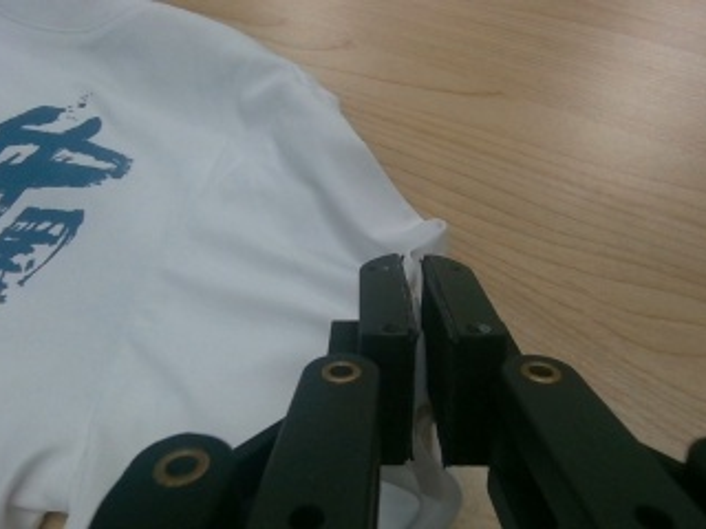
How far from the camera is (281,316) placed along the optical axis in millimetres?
119

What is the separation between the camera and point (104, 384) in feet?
0.373

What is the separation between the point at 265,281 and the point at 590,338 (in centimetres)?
8.9

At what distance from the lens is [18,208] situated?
16.5 cm

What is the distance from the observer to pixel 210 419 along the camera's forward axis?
0.333 feet

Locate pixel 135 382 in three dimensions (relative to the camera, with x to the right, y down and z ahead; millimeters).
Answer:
(-50, 27, 112)

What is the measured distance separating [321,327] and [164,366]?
38 mm

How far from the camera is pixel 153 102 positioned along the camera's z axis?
0.185 metres

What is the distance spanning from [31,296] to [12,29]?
0.149 m

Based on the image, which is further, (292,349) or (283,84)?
(283,84)

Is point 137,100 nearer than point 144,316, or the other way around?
point 144,316

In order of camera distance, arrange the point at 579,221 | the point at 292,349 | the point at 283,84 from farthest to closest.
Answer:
the point at 283,84
the point at 579,221
the point at 292,349

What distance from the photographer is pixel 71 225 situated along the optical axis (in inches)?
6.18

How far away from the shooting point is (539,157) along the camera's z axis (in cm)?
16.1

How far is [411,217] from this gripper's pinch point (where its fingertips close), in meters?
0.031

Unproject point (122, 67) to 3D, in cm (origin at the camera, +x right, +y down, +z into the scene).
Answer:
(-9.3, -8.0, 19.6)

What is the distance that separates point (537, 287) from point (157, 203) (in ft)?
0.403

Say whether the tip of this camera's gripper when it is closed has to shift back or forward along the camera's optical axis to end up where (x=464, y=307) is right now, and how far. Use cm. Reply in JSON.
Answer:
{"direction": "back", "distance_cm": 3.1}

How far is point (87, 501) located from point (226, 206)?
0.086m

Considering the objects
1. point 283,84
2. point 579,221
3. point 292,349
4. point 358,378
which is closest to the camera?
point 358,378

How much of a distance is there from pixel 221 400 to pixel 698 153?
0.553ft

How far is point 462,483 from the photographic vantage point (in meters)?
0.089

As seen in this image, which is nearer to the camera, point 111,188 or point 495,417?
point 495,417

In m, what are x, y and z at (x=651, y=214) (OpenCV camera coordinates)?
(0.094, -0.016, 0.146)

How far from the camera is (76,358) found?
0.122 meters

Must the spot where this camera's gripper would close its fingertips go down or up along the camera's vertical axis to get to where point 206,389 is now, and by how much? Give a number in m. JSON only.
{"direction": "down", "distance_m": 0.021}

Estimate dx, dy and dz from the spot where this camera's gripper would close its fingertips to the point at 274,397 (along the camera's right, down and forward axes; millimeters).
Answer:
(-30, 22, -9)
